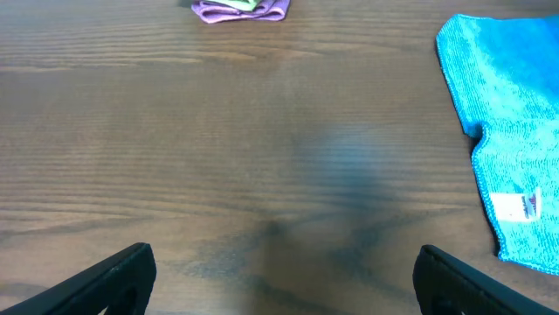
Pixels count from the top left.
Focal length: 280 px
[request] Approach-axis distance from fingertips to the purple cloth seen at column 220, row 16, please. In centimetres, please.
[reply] ~31.2 centimetres.
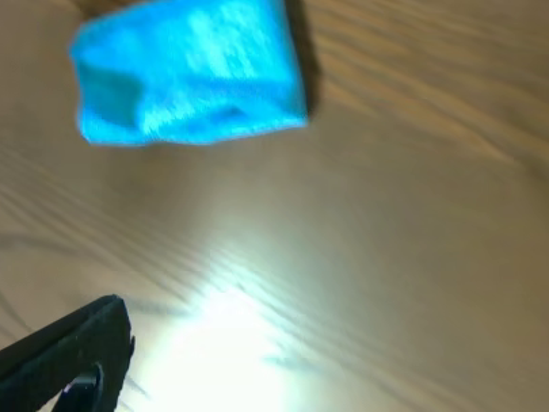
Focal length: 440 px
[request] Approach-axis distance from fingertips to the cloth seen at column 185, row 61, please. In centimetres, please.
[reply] ~22.9 centimetres.
